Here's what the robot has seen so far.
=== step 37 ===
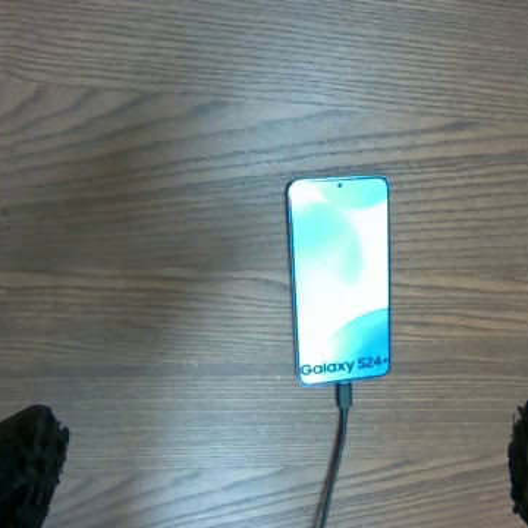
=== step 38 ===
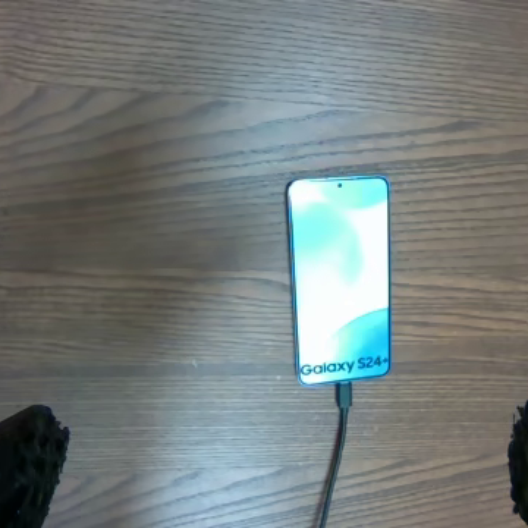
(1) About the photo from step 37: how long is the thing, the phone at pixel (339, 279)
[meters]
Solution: 0.156
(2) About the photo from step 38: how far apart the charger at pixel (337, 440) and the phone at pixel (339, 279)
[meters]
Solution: 0.140
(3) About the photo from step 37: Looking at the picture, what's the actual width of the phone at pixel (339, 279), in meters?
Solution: 0.074
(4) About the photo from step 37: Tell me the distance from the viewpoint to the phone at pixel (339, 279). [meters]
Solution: 0.357
